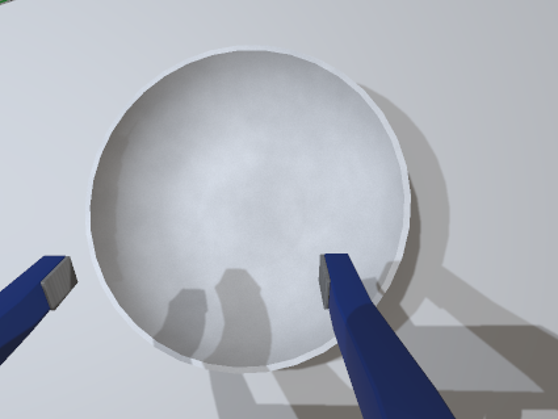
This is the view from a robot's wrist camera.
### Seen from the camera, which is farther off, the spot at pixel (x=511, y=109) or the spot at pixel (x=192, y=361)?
the spot at pixel (x=511, y=109)

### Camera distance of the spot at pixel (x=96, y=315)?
22.7 centimetres

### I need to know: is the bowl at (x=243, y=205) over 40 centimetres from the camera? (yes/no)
no

